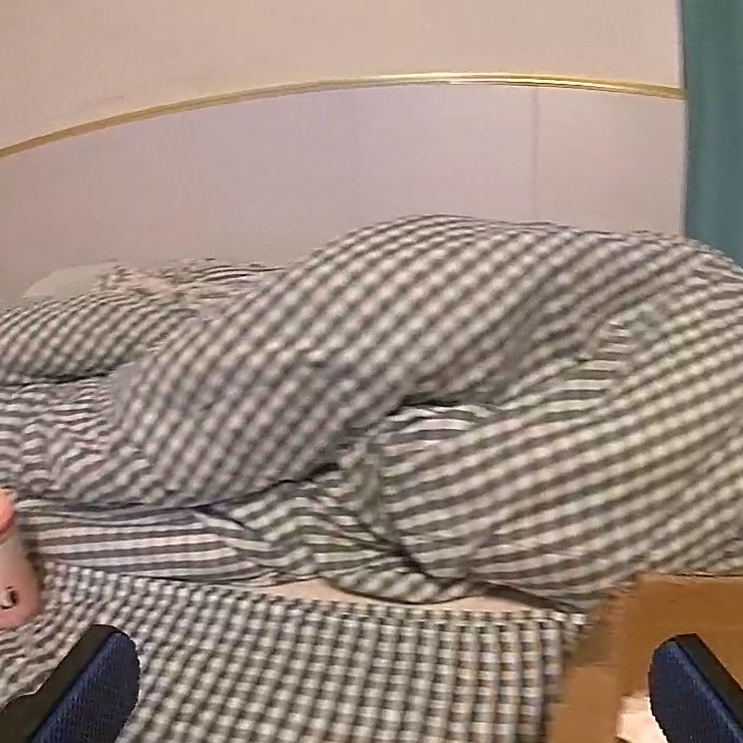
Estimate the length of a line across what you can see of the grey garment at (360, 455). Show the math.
Real size ~ 34.9 cm
Edges: (356, 591), (369, 228)
Size in pixels = sqrt((369 - 356)**2 + (591 - 228)**2) = 363 px
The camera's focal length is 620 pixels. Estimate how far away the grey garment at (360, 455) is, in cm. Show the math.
Depth = focal length * real size / size in pixels = 620 * 34.9 / 363 = 59.6 cm
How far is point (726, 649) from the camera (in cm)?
37.7
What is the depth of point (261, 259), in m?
1.390
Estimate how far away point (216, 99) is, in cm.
122.5
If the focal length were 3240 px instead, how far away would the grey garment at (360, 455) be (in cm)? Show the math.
Depth = focal length * real size / size in pixels = 3240 * 34.9 / 363 = 311.5 cm
